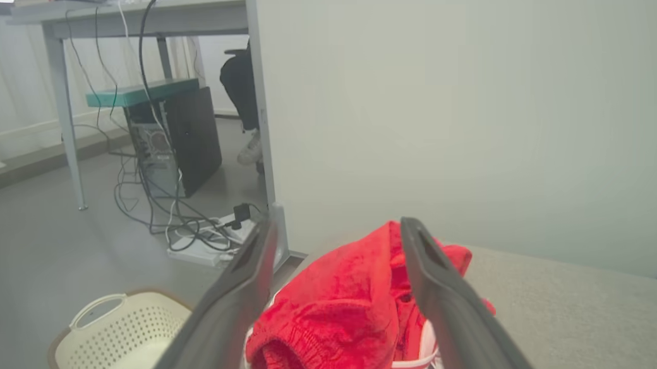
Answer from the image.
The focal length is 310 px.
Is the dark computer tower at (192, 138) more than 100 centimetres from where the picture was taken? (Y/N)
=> Y
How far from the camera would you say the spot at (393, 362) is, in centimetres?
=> 22.0 centimetres
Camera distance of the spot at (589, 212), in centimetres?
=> 60.6 centimetres
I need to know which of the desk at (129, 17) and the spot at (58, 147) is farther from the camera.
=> The spot at (58, 147)
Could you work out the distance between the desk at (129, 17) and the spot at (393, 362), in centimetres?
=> 106.4 centimetres
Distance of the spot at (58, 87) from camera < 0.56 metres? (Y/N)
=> N
